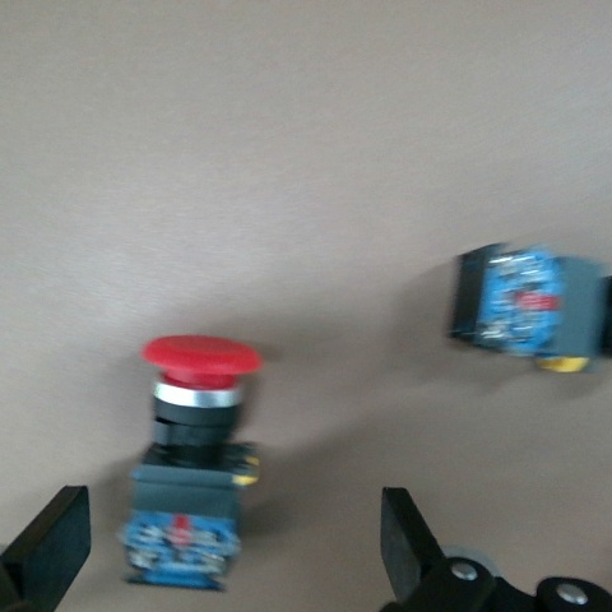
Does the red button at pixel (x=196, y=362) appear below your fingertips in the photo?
No.
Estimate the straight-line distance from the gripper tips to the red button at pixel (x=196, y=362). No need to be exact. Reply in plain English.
5 cm.
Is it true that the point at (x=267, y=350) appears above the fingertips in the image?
Yes.
